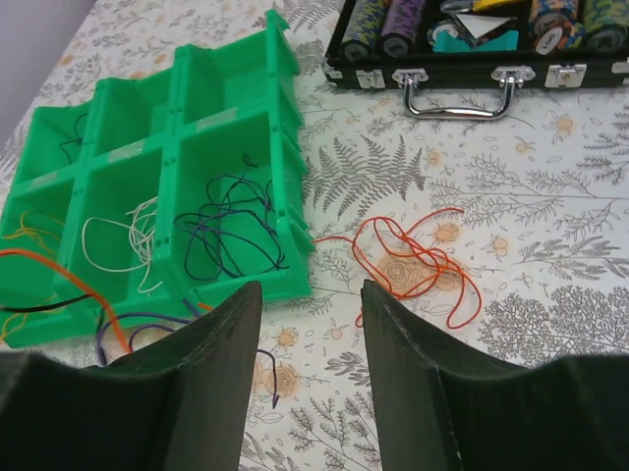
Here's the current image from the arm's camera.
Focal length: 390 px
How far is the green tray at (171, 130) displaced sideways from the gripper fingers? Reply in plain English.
5.9 inches left to line up with the green tray at (171, 130).
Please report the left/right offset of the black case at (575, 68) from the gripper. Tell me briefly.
Close to 8.8 inches right.
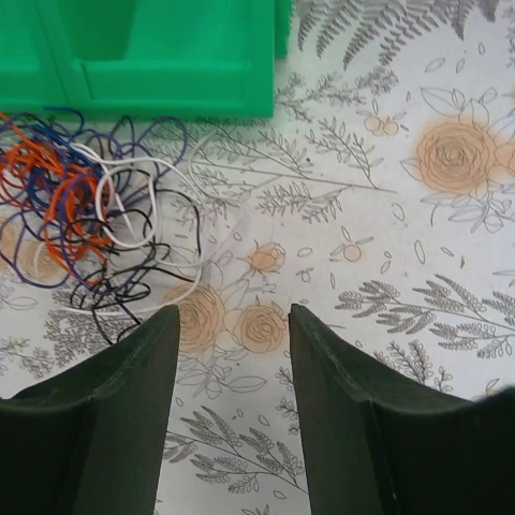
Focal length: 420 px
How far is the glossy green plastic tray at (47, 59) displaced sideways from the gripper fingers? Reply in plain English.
4.1 inches left to line up with the glossy green plastic tray at (47, 59).
